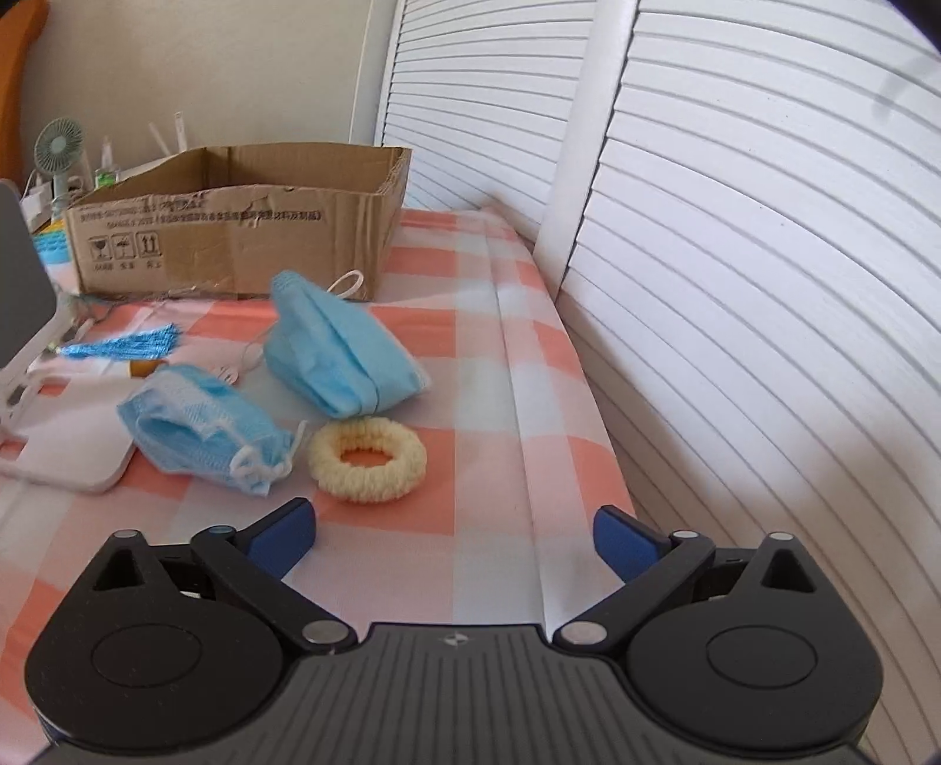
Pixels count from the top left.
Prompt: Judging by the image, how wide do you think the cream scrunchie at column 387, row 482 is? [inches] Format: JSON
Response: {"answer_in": 1.8}

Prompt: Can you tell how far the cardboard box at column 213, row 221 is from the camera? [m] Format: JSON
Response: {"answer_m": 0.230}

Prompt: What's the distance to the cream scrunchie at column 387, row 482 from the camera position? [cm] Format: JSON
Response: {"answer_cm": 15.8}

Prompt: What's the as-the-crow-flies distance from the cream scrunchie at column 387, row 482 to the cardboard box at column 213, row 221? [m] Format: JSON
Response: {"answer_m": 0.205}

